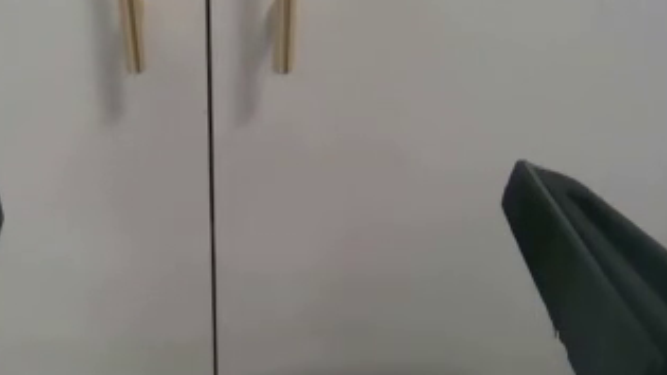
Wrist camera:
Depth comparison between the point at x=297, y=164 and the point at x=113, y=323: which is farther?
the point at x=113, y=323

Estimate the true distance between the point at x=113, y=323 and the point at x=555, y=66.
around 0.356m

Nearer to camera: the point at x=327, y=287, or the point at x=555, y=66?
the point at x=555, y=66

